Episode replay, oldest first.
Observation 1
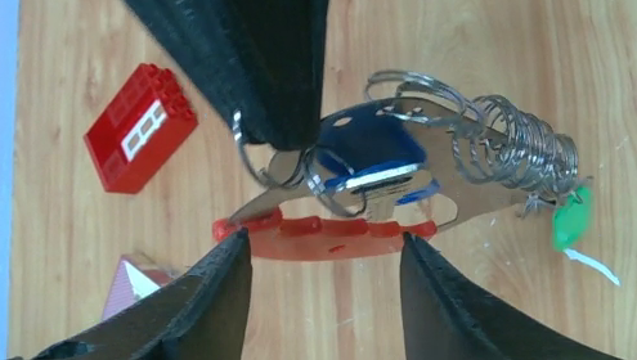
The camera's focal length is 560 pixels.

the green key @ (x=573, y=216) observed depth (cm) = 29
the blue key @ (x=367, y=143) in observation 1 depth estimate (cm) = 13
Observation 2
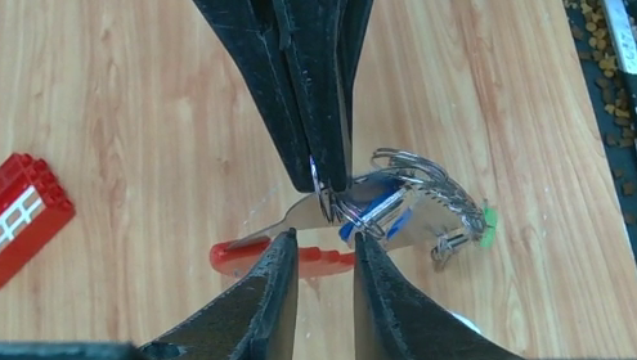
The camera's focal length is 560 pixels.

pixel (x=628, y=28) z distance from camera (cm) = 36
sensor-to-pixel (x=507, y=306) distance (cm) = 34
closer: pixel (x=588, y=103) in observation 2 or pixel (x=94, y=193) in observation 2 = pixel (x=588, y=103) in observation 2
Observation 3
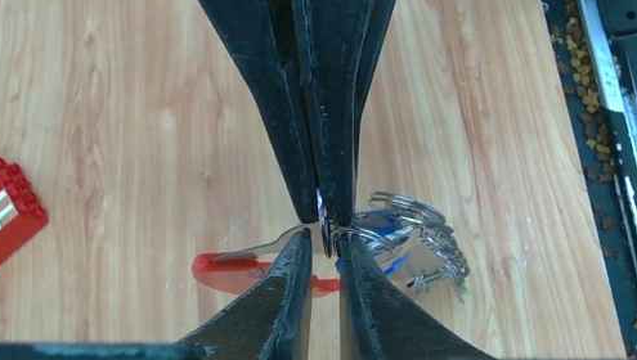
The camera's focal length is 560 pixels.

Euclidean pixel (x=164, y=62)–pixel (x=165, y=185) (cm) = 11
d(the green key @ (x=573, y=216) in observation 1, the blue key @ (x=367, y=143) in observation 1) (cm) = 20
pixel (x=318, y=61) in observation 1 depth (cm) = 11
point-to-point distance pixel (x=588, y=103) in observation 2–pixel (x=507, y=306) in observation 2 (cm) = 14
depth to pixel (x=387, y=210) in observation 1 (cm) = 15
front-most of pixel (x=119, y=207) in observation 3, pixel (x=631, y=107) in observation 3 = pixel (x=631, y=107) in observation 3
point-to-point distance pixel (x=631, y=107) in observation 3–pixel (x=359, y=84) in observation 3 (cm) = 30
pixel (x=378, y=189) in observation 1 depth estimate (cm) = 13
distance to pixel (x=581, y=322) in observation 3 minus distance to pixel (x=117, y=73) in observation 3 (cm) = -14
